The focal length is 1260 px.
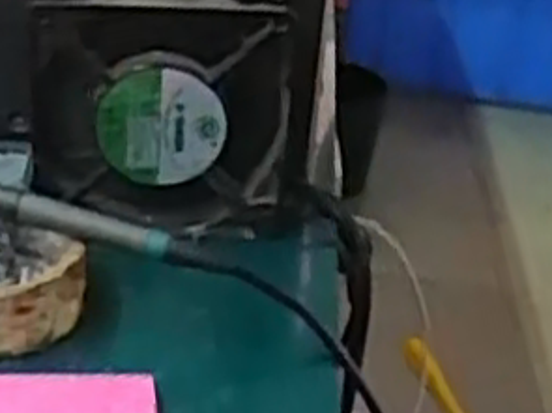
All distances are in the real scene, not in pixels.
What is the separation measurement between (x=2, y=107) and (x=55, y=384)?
214 millimetres

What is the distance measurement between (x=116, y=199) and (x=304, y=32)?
0.392 feet

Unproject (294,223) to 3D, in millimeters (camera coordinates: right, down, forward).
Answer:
(9, 9, 644)

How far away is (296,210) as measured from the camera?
2.101ft

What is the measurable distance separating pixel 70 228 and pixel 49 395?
0.080 metres

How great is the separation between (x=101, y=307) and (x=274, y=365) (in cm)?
8.3

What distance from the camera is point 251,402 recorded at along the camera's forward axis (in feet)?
1.692

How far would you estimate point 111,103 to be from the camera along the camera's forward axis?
0.578 metres

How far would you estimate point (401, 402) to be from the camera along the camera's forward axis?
3.838 feet

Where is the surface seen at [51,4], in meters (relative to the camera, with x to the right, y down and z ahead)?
(-0.100, -0.091, 0.559)

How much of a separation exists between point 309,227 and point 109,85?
0.131 meters

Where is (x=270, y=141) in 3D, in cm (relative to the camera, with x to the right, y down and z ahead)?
(-0.3, -3.2, 61.0)

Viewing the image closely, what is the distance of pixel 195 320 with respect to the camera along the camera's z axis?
57.0 cm

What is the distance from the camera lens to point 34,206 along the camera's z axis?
0.540 meters

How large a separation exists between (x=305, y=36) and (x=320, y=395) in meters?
0.169

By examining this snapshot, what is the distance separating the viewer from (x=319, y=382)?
0.542 m

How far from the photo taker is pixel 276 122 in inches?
23.75

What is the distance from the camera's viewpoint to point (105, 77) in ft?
1.881
